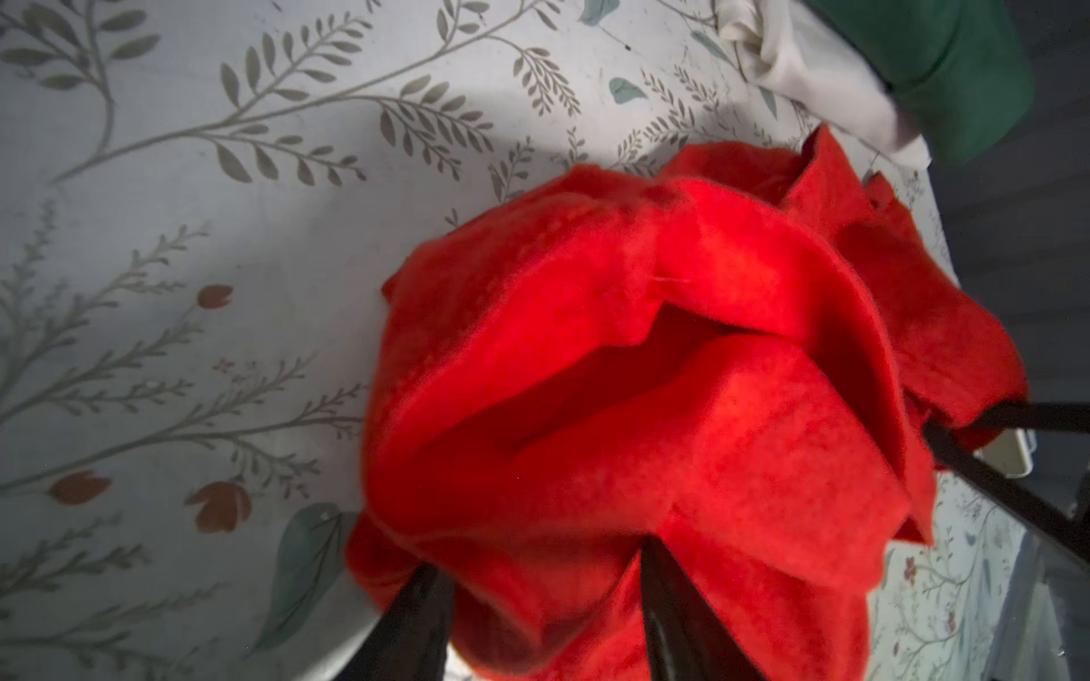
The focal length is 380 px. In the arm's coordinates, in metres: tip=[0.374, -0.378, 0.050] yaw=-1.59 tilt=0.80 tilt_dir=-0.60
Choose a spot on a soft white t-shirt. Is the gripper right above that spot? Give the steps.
Soft white t-shirt: pixel (814, 75)
Where the gripper would land: (542, 561)
Error right in the picture ≈ 0.176 m
Error up in the picture ≈ 0.208 m
Picture right, in the arm's axes = (cos(yaw), sin(yaw)) = (cos(-1.59), sin(-1.59)) = (-0.019, -1.000)
Picture up, in the arm's axes = (-sin(yaw), cos(yaw)) = (1.000, -0.019)
Move = error right * picture right + error up * picture up = 0.176 * (-0.019, -1.000) + 0.208 * (1.000, -0.019) = (0.205, -0.180) m
Target = tip + move = (0.374, -0.378) + (0.205, -0.180) = (0.579, -0.558) m
Length of the move = sqrt(0.205^2 + (-0.180)^2) = 0.273 m
Lined up (within 0.02 m)? 0.273 >= 0.02, so no
